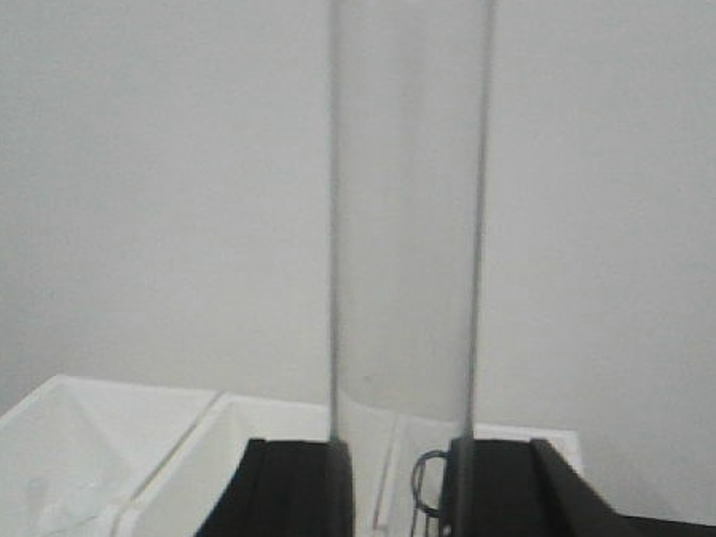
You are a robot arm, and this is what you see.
Input: Pick the nearer of the spot at pixel (399, 88) and the spot at pixel (546, 21).
[A] the spot at pixel (546, 21)
[B] the spot at pixel (399, 88)
Output: [B] the spot at pixel (399, 88)
Input: Is the spot at pixel (13, 78) at a shallower depth than the spot at pixel (372, 260)?
[A] No
[B] Yes
Output: [A] No
Input: Is the spot at pixel (617, 115) more distant from the camera than 0.3 m?
[A] Yes
[B] No
Output: [A] Yes
Input: What depth does the camera see the spot at pixel (24, 354) at?
[A] 0.395 m
[B] 0.789 m
[C] 1.577 m
Output: [B] 0.789 m
Input: Give me the direct distance from the spot at pixel (399, 88) to the spot at pixel (13, 78).
[A] 0.984 m
[B] 0.694 m
[C] 1.395 m
[D] 0.490 m
Output: [B] 0.694 m
Input: I'd like the distance from the camera to the spot at pixel (85, 502).
[A] 1.055 m
[B] 0.697 m
Output: [B] 0.697 m
Input: How distant is the spot at pixel (24, 354) from the spot at pixel (617, 115)?
[A] 0.928 m
[B] 0.593 m
Output: [B] 0.593 m
